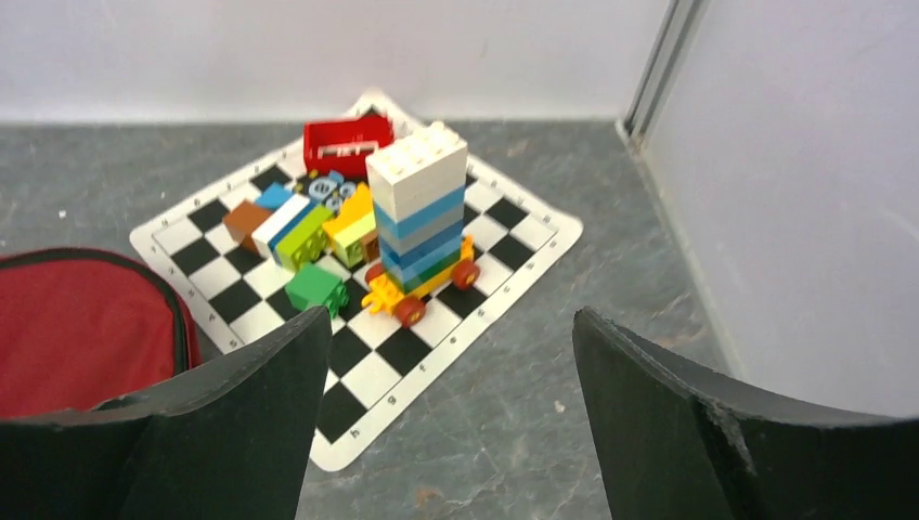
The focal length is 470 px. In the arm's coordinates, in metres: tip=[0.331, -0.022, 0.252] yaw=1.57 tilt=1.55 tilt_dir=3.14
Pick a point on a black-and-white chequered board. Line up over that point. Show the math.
Black-and-white chequered board: at (387, 360)
Going straight down, the gripper lands at: (446, 489)
Gap right in the picture ~ -0.051 m
Gap up in the picture ~ 0.101 m
Picture right, in the arm's axes = (cos(yaw), sin(yaw)) = (cos(1.57), sin(1.57)) = (0.001, 1.000)
Picture up, in the arm's axes = (-sin(yaw), cos(yaw)) = (-1.000, 0.001)
Move = gap right * picture right + gap up * picture up = -0.051 * (0.001, 1.000) + 0.101 * (-1.000, 0.001) = (-0.101, -0.051) m
New position = tip + move = (0.331, -0.022) + (-0.101, -0.051) = (0.230, -0.073) m
Length of the move = sqrt((-0.101)**2 + (-0.051)**2) = 0.113 m
Lined up before the move (within 0.02 m)? 0.113 >= 0.02, so no
